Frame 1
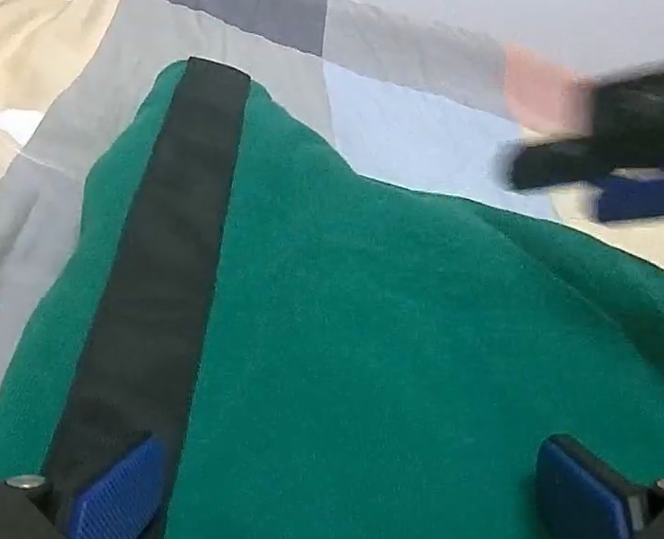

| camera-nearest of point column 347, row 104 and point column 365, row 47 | Point column 347, row 104. |
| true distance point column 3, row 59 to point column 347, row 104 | 0.228 m. |
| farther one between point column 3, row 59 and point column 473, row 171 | Point column 473, row 171. |
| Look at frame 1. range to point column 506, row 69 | 0.621 m. |
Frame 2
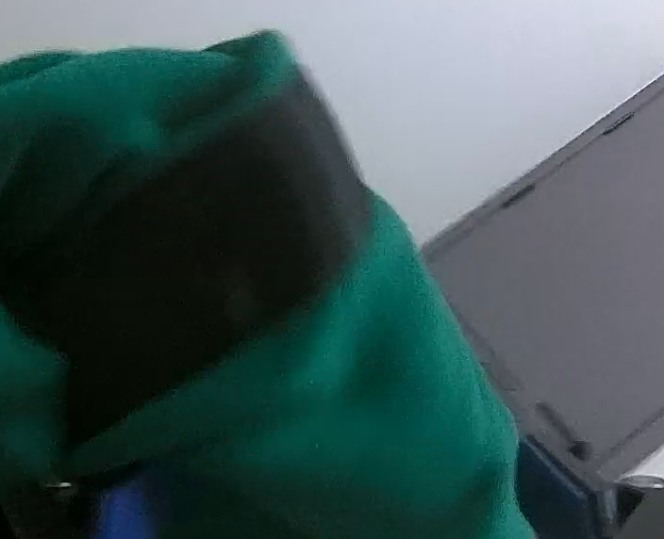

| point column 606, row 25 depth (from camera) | 1.863 m. |
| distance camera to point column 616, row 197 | 1.808 m. |
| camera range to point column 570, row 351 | 1.560 m. |
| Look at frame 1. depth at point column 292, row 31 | 0.542 m. |
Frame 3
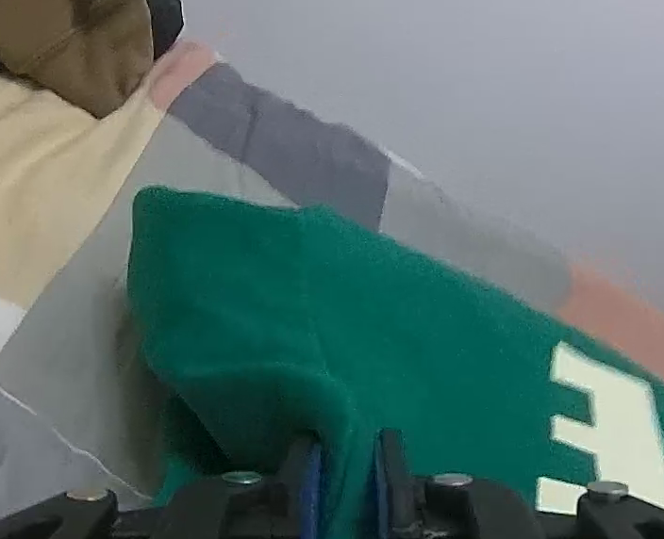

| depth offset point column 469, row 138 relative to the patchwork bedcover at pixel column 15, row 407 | 1.358 m. |
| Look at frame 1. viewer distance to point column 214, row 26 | 0.505 m. |
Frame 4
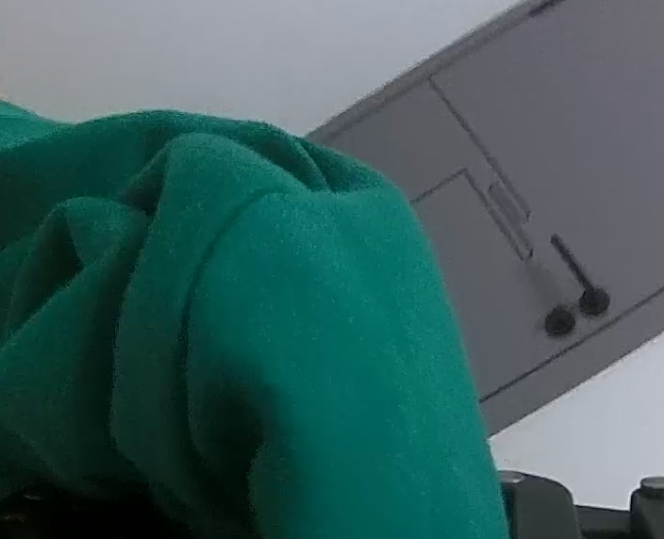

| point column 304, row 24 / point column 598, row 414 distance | 1.076 m. |
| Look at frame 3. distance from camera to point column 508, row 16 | 1.437 m. |
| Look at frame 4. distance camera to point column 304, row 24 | 1.566 m. |
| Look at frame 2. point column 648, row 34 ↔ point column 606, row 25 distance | 0.172 m. |
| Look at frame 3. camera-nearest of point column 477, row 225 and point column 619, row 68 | Point column 477, row 225. |
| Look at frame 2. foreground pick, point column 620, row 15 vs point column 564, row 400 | Point column 564, row 400. |
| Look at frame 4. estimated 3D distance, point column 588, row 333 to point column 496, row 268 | 0.231 m. |
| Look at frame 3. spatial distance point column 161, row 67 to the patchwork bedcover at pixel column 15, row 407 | 0.349 m. |
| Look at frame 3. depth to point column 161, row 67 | 0.509 m. |
